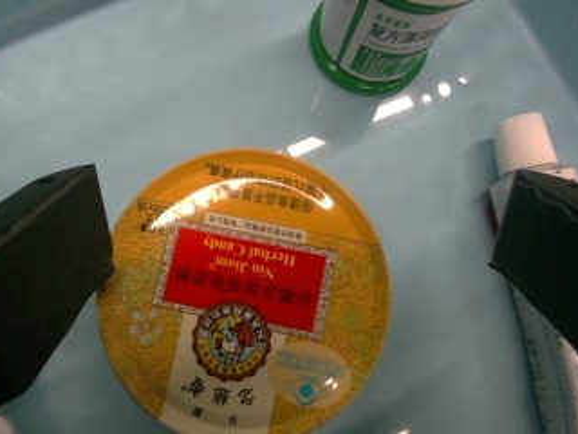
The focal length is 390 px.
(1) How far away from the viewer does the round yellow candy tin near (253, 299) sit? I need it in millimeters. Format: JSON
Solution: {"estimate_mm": 94}
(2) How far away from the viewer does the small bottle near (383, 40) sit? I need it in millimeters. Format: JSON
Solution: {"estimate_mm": 104}
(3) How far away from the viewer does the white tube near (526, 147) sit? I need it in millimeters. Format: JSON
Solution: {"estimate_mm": 112}
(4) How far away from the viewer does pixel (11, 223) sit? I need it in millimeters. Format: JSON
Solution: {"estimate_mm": 60}
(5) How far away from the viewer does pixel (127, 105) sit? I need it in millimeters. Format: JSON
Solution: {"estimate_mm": 122}
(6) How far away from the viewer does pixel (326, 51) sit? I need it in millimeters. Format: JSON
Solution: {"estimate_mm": 122}
